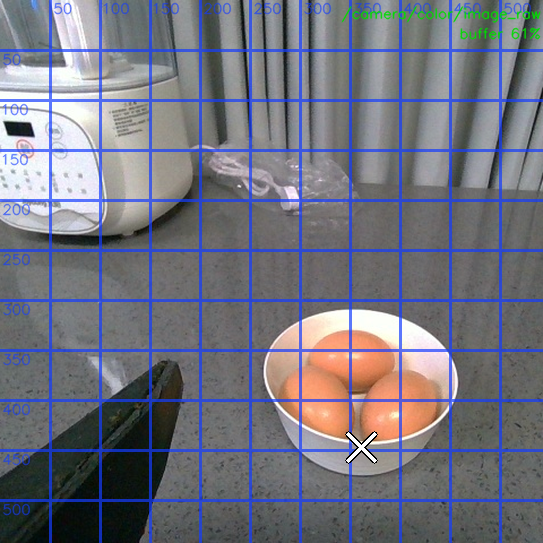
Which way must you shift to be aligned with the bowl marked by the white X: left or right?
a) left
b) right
b
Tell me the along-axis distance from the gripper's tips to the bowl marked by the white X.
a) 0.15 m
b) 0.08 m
b
